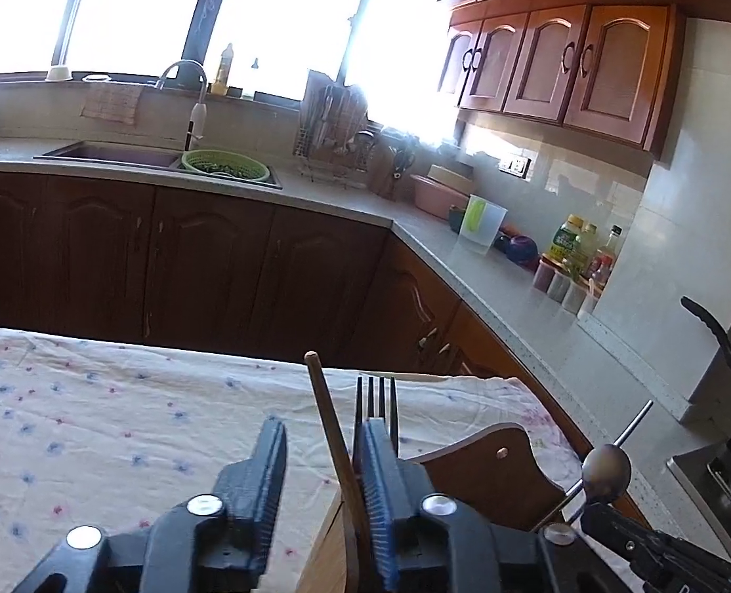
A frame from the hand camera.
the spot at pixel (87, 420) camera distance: 29.4 cm
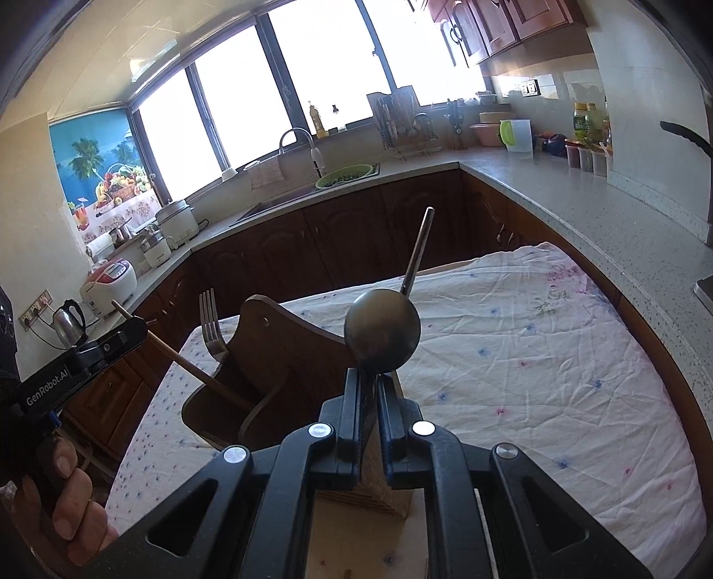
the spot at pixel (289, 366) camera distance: 17.1 cm
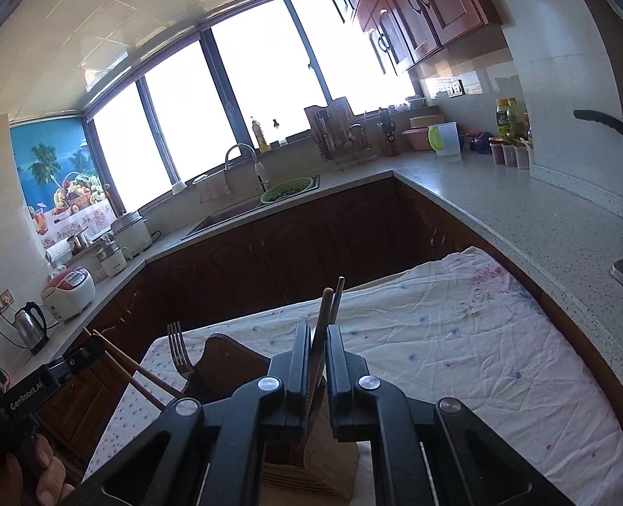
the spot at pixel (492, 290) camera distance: 35.4 cm
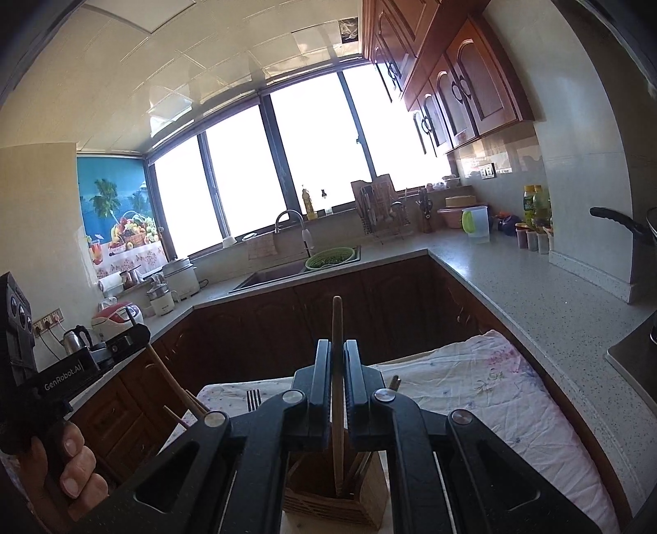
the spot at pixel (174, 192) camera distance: 196.5 cm
